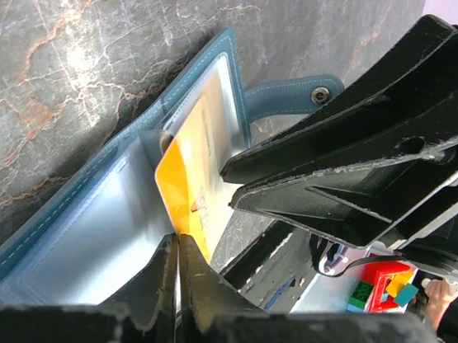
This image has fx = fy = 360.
<question>Passing an item from the spot of the orange-yellow credit card located at (195,191) to the spot of the wallet located at (83,245), which image direction does it move: left or right?</question>
<answer>Left</answer>
<question>If the image were spun a whole turn in its own plane, would the orange-yellow credit card located at (195,191) lie to the right or left of the wallet located at (83,245)?</question>
<answer>Right</answer>
